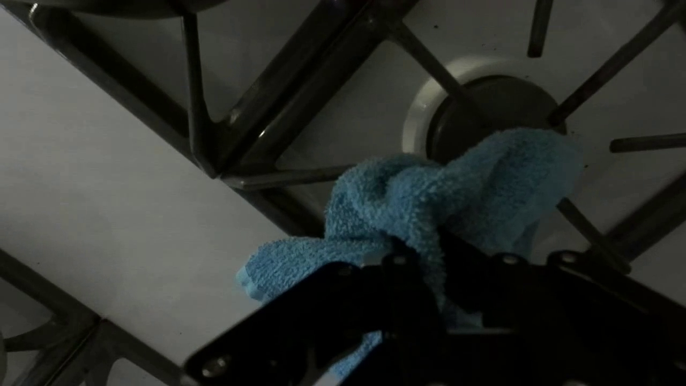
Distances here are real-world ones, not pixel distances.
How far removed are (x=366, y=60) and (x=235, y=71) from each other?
0.08 meters

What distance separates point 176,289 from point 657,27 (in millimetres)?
339

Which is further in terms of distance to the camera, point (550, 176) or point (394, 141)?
point (394, 141)

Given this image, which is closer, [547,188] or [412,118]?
[547,188]

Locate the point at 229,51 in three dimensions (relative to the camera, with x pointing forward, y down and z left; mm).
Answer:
(231, -85, 68)

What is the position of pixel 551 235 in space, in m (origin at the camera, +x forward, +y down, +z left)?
(0.268, 0.027, -0.140)

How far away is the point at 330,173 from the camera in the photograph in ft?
0.72

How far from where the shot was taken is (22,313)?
28.5 centimetres

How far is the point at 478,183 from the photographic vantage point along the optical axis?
0.15 metres

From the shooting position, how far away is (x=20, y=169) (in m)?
0.25

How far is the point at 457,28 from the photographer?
0.24 m

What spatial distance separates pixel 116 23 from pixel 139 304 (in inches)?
7.43

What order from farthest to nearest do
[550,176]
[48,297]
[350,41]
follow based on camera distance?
1. [48,297]
2. [350,41]
3. [550,176]

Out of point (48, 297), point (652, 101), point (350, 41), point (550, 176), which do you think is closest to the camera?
point (550, 176)

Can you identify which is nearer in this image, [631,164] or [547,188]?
[547,188]

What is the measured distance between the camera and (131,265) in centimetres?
27.6

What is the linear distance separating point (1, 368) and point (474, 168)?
0.32 metres

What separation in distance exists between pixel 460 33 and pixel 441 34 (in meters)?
0.01

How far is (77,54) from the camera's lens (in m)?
0.23

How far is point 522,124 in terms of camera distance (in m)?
0.23

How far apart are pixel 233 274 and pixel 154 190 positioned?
0.08 meters

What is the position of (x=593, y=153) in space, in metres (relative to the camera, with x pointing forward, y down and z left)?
(0.259, -0.028, -0.163)

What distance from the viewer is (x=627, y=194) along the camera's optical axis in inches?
10.60
